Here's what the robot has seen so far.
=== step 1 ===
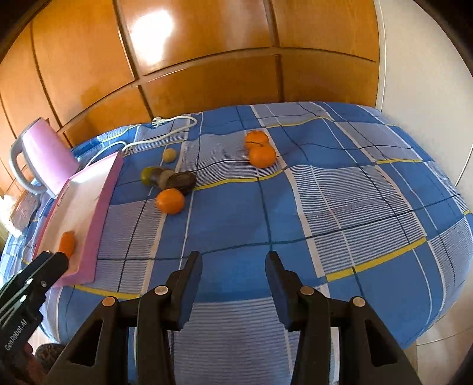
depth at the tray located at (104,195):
10.1 inches
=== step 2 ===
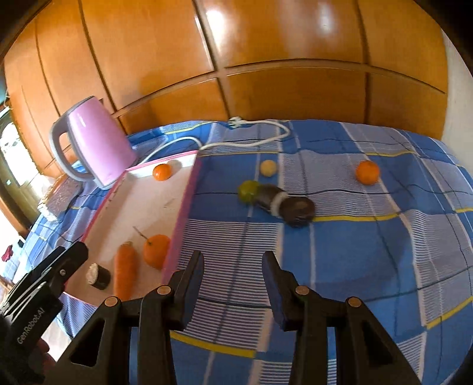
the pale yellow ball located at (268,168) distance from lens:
10.8 inches
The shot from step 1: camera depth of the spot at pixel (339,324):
2.4 inches
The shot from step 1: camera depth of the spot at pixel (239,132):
13.6 inches
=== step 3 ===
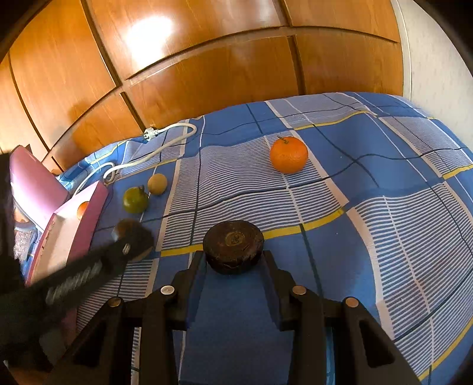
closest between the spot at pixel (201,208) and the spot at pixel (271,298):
the spot at pixel (271,298)
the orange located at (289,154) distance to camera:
6.2 inches
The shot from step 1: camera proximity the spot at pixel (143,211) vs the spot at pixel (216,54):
the spot at pixel (143,211)
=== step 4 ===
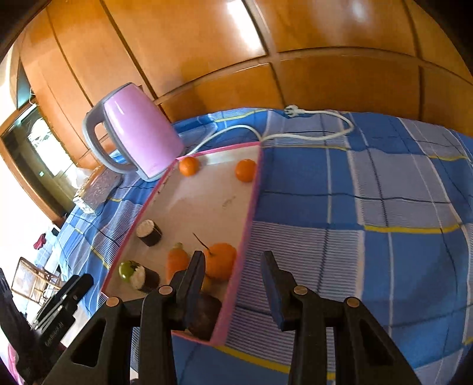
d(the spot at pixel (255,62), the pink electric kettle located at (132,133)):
12.9 inches
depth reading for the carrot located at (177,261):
7.5 inches
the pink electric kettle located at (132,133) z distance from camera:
13.0 inches
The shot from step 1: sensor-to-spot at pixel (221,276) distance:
6.2 inches
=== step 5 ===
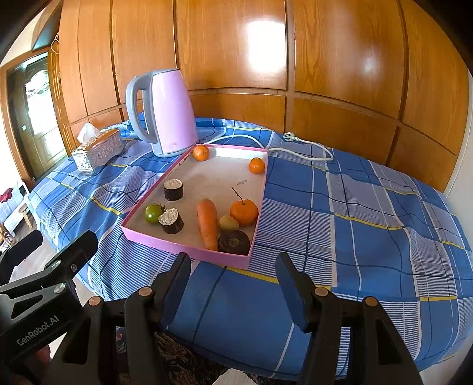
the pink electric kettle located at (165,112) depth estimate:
15.4 inches
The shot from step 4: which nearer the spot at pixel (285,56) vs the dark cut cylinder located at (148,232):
the dark cut cylinder located at (148,232)
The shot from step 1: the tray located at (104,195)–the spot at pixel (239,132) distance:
11.1 inches
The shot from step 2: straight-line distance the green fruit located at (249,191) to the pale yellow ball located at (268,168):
2.6 inches
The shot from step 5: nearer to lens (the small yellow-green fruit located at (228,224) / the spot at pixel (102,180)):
the small yellow-green fruit located at (228,224)
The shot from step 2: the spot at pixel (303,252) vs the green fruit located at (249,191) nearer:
the spot at pixel (303,252)
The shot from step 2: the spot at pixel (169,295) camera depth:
2.8 inches
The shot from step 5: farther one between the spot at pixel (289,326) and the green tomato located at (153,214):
the green tomato located at (153,214)
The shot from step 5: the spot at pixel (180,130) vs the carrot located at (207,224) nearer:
the carrot located at (207,224)
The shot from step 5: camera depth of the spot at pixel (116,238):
9.8 inches
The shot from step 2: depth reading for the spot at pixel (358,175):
8.8 inches
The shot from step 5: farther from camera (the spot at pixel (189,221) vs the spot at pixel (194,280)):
the spot at pixel (189,221)
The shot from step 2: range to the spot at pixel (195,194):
11.4 inches
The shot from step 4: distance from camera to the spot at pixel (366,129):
10.2 inches
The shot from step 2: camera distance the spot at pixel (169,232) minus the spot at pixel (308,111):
-6.4 inches
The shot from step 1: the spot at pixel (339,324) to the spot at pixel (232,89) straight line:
21.1 inches
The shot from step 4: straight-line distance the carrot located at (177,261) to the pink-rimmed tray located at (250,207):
4.2 inches
